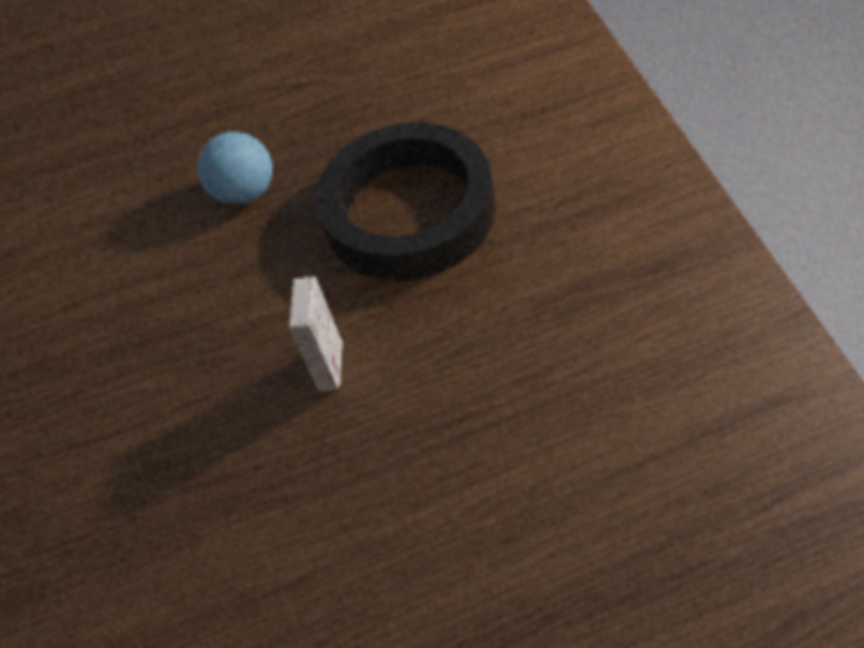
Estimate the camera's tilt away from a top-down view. About 36°
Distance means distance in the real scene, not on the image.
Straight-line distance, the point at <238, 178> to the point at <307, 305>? About 135 millimetres
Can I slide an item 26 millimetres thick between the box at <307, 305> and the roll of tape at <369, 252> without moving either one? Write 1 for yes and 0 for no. 1
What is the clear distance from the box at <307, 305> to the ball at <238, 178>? About 110 millimetres
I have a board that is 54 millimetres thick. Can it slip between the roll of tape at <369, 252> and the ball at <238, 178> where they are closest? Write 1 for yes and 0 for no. 0
